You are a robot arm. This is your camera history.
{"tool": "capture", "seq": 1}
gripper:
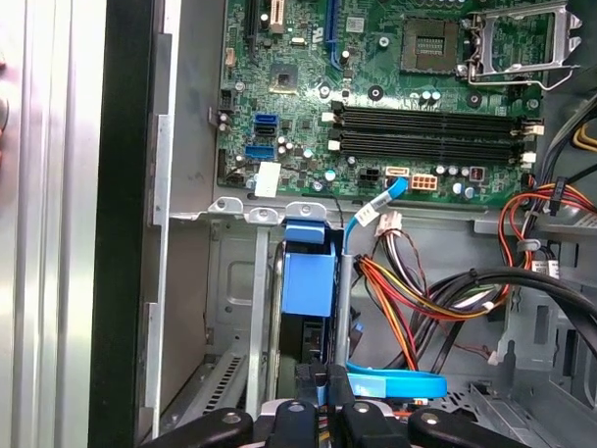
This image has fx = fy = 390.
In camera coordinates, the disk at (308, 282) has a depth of 16.5cm.
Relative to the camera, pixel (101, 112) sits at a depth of 15.0cm.
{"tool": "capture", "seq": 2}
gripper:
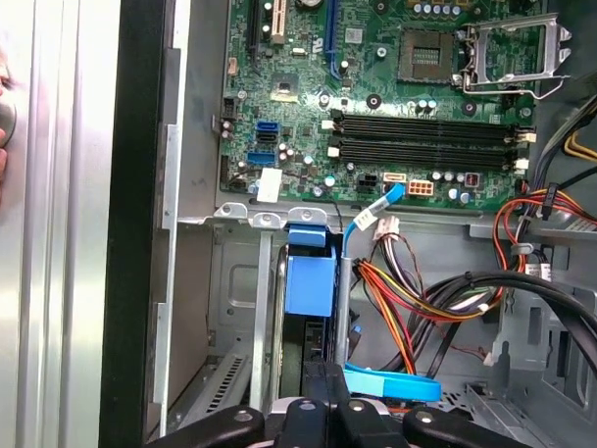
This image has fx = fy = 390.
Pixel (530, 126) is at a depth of 29.2cm.
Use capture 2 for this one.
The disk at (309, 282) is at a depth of 17.3cm.
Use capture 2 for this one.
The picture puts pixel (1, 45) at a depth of 33.7cm.
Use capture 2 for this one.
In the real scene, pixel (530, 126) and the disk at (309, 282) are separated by 23.1cm, point to point.
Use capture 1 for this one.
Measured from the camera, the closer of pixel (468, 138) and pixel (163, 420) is pixel (163, 420).
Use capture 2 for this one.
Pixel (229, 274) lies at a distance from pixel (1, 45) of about 28.3cm.
